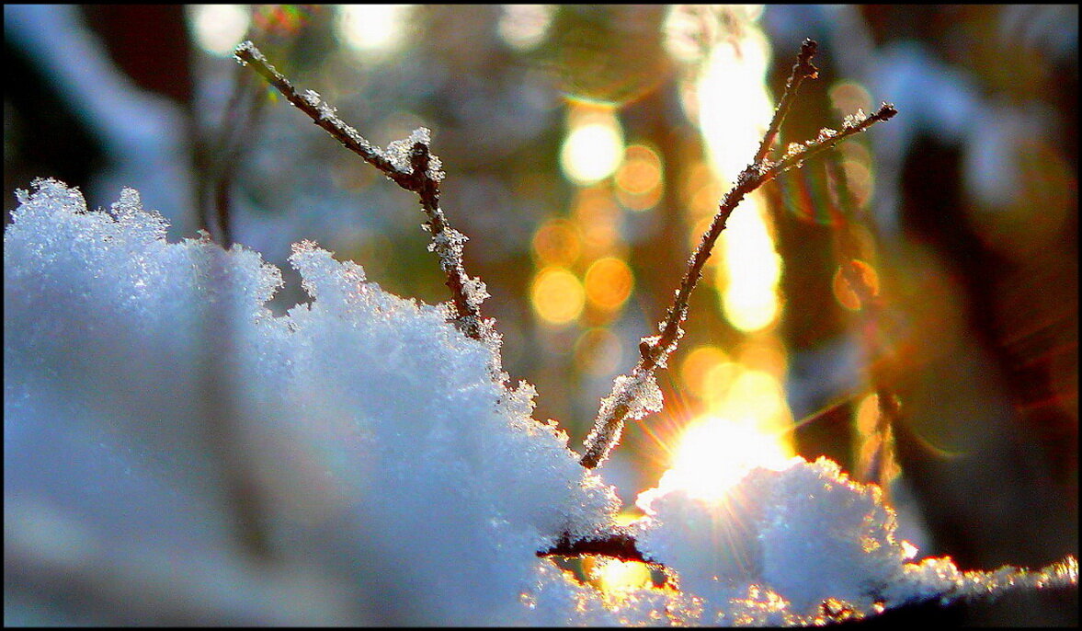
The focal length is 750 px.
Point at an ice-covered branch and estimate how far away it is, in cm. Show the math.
Position in the image: (671, 332)
Endpoints: (583, 465), (814, 43)
Size in the image = √((814 - 583)² + (465 - 43)²) = 481 px
Real size ≈ 10.0 cm
Distance = focal length · real size / size in the image = 750 · 10.0 / 481 = 15.6 cm
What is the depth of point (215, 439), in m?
0.116
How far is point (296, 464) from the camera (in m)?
0.115
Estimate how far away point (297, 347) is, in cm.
12.9
